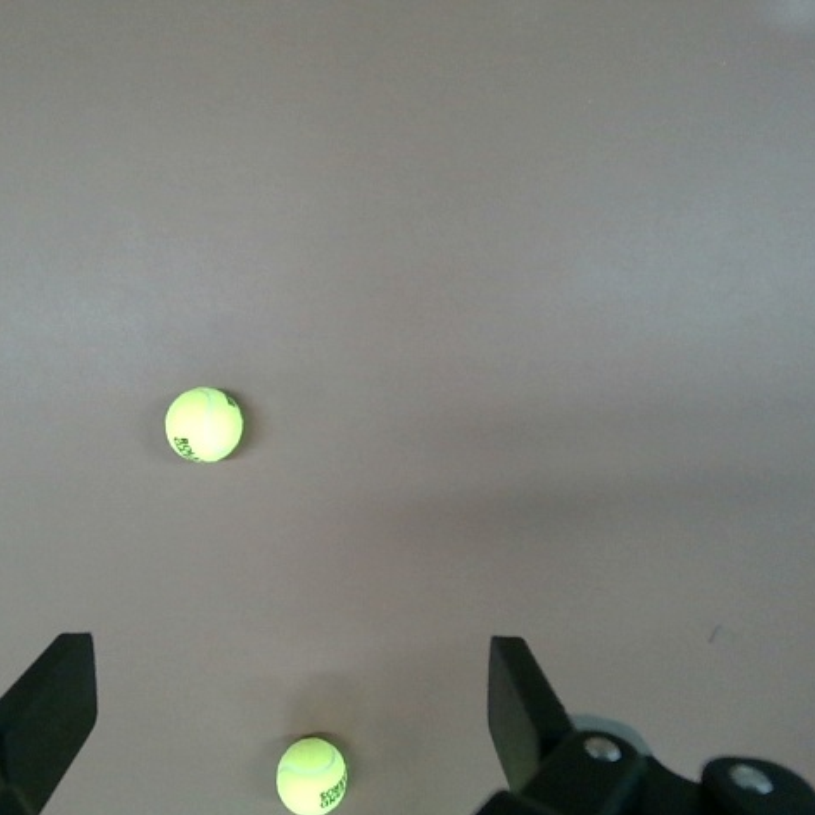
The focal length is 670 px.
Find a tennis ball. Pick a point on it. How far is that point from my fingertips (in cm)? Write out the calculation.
Where the fingertips would meet: pixel (291, 674), depth ≈ 16.4 cm
Tennis ball: pixel (311, 767), depth ≈ 62.7 cm
Ahead = object depth - fingertip depth = 62.7 - 16.4 = 46.3 cm
Right of the fingertips ≈ -1.0 cm
Down from the fingertips ≈ 26.4 cm
Distance = √(ahead² + right² + down²) = √(46.3² + (-1.0)² + 26.4²) = 53.3 cm
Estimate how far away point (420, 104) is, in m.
0.615
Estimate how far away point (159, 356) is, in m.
0.635
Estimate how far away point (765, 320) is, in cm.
63.9
